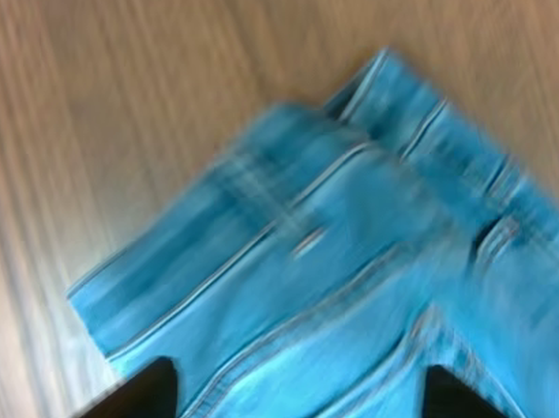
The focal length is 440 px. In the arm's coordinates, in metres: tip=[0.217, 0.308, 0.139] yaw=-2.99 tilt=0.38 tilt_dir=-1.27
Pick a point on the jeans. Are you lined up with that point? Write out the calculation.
Jeans: pixel (363, 256)
Where the gripper would land: (317, 268)
Gap right in the image ≈ 0.024 m
Gap up in the image ≈ 0.006 m
Image right, in the arm's axes = (cos(yaw), sin(yaw)) = (cos(-2.99), sin(-2.99)) = (-0.989, -0.151)
Image up, in the arm's axes = (-sin(yaw), cos(yaw)) = (0.151, -0.989)
Move = gap right * image right + gap up * image up = 0.024 * (-0.989, -0.151) + 0.006 * (0.151, -0.989) = (-0.023, -0.010) m
Target = tip + move = (0.217, 0.308) + (-0.023, -0.010) = (0.194, 0.298) m
Length of the move = sqrt((-0.023)^2 + (-0.010)^2) = 0.025 m
Lined up (within 0.02 m)? 0.025 >= 0.02, so no
